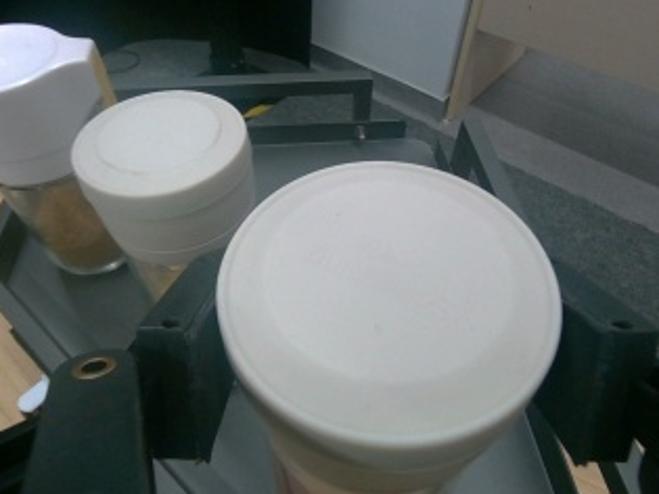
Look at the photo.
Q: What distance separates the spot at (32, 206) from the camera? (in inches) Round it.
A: 8 inches
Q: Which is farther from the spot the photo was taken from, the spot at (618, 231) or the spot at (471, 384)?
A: the spot at (618, 231)
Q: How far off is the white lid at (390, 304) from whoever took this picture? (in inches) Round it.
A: 3 inches
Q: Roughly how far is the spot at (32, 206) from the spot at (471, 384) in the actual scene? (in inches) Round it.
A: 9 inches
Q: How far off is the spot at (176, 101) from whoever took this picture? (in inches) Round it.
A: 6 inches
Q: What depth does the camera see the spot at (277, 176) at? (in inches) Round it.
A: 13 inches
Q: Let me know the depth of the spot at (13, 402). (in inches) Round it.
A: 14 inches
